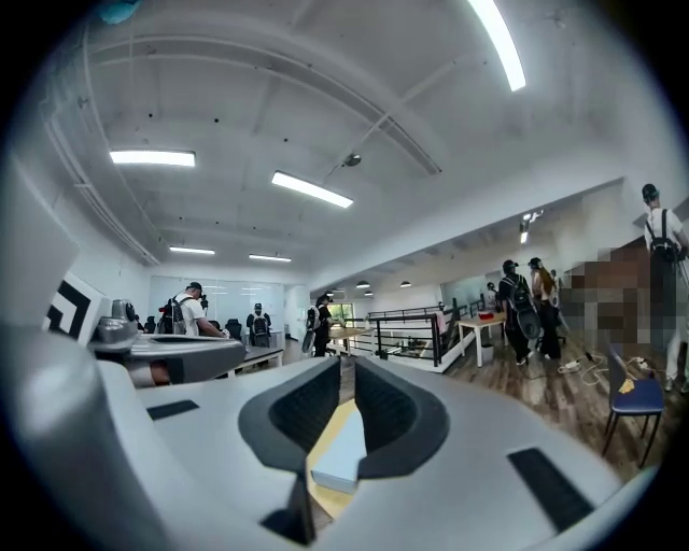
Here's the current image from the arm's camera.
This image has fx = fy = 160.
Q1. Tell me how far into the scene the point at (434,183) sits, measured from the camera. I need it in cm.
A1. 261.1 cm, roughly.

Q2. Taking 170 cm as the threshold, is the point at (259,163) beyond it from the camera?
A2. yes

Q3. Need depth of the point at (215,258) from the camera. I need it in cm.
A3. Its depth is about 458.9 cm.

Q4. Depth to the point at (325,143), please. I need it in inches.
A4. Estimated at 85.7 in.

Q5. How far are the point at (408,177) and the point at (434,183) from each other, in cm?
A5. ~56.5 cm

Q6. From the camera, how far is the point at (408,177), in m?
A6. The camera is 2.906 m from the point at (408,177).

